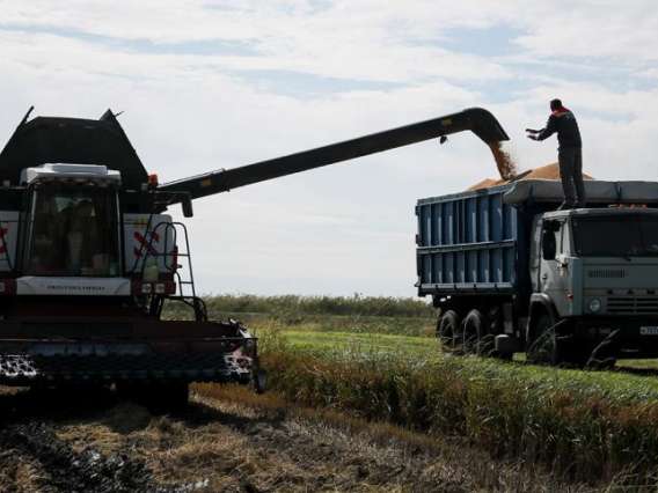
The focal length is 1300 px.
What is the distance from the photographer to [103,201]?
53.9 feet

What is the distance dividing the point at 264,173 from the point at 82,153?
6.70 meters

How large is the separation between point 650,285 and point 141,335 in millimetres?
8110

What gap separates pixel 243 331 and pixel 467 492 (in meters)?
5.97

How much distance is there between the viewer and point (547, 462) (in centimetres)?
1190

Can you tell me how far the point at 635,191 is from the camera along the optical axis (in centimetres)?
2132

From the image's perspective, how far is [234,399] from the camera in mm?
16514

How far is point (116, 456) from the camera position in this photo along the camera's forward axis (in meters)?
11.3

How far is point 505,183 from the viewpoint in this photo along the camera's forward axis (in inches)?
899

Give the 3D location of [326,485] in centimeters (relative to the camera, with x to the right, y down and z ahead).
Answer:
(-2, 183, 994)

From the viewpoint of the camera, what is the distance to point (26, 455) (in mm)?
11764

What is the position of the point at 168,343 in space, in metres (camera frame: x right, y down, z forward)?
(-1.84, 1.11, 14.87)

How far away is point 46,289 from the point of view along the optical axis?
15772 millimetres

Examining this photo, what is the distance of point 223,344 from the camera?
49.5 feet

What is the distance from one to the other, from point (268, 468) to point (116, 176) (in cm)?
676

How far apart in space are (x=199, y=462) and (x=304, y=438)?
1657mm

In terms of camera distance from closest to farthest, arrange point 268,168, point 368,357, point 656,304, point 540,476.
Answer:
point 540,476, point 368,357, point 656,304, point 268,168

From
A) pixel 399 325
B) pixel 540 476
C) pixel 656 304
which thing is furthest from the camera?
pixel 399 325

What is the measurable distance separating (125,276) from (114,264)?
267mm

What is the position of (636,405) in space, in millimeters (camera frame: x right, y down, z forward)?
(2843, 1472, 11955)

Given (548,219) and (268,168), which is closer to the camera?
(548,219)

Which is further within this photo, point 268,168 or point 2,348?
point 268,168

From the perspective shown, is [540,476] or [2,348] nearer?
[540,476]
